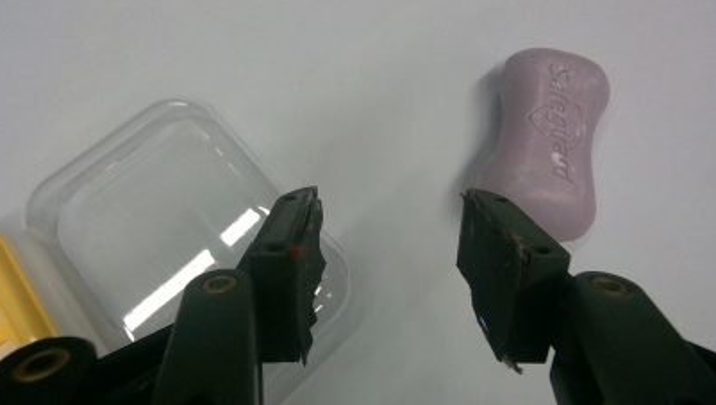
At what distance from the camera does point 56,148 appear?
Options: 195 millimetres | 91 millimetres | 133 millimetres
195 millimetres
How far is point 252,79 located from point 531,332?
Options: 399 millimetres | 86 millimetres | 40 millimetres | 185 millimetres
185 millimetres
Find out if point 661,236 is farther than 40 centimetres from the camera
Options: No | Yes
No
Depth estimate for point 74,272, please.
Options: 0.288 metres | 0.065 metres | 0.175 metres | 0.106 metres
0.175 metres
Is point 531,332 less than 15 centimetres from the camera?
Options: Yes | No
Yes
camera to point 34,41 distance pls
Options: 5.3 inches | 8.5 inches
8.5 inches
